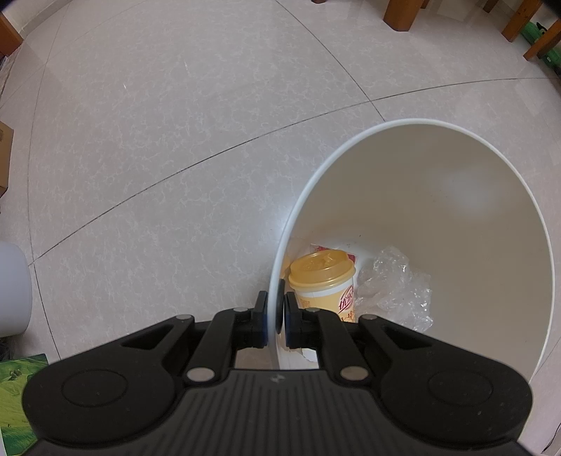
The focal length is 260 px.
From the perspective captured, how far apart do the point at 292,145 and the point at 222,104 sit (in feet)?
0.44

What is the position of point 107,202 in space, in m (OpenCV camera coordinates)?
(-0.258, -0.053, 0.342)

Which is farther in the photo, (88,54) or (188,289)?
(88,54)

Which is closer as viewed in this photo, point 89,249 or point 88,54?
point 89,249

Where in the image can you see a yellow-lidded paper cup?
(324, 281)

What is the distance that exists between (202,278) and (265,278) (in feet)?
0.26

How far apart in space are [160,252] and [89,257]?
0.430ft

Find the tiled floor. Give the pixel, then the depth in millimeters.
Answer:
[175,158], 351 millimeters

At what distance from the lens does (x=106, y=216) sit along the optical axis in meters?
0.34

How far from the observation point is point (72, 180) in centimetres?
35.1

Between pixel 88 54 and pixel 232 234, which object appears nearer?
pixel 232 234

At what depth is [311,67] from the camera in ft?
1.25

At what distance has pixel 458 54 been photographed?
0.41 meters

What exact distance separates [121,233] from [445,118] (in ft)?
1.90

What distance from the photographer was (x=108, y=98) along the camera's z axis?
0.38m

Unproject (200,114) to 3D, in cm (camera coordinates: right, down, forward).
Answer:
(-11.6, -19.0, 36.4)

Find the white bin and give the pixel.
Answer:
(456,168)

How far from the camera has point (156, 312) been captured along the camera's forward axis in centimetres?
31.3

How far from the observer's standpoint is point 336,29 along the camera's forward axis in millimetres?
411

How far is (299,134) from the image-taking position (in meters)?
0.35
